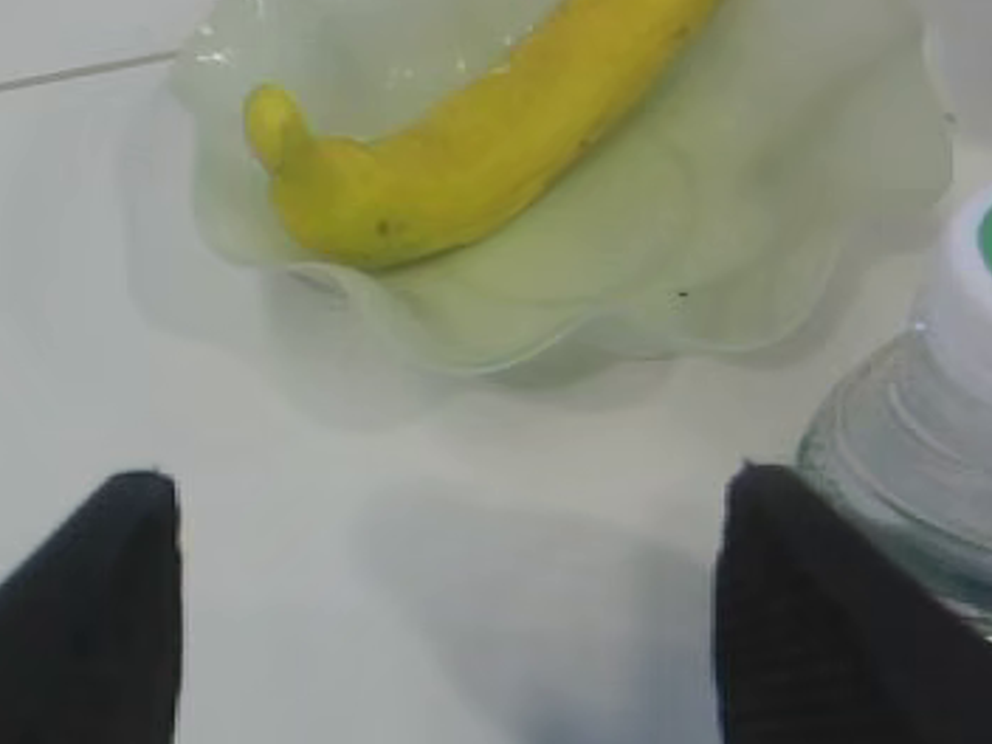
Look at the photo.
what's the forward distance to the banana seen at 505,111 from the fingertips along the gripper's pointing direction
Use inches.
Close to 11.6 in.
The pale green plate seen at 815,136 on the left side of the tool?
No.
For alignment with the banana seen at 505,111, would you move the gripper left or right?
I'd say right.
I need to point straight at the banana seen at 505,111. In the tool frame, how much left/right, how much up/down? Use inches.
To center the banana seen at 505,111 on the tool axis, the gripper moves 0.8 in right and 1.8 in down.
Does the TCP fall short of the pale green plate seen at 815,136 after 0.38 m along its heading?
No.
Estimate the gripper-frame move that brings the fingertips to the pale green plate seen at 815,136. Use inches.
Go 4.5 in right, 2.2 in down and 11.7 in forward.
